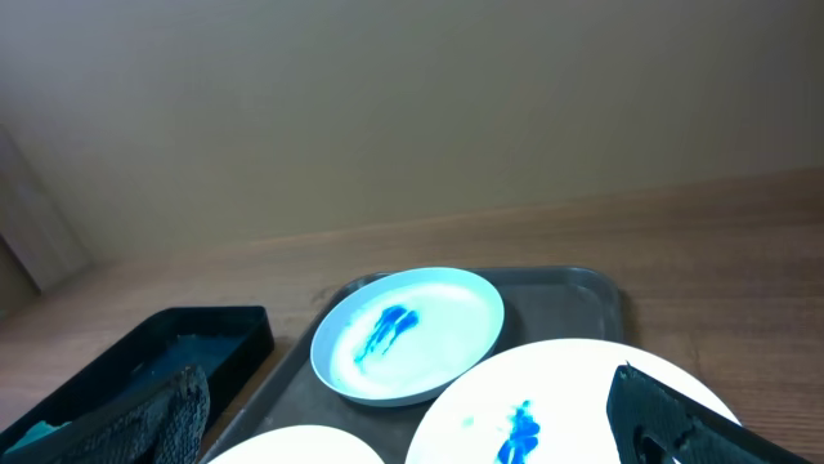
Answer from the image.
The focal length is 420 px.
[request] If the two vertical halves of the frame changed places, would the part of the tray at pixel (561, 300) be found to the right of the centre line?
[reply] No
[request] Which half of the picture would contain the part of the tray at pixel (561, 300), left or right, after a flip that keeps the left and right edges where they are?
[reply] Right
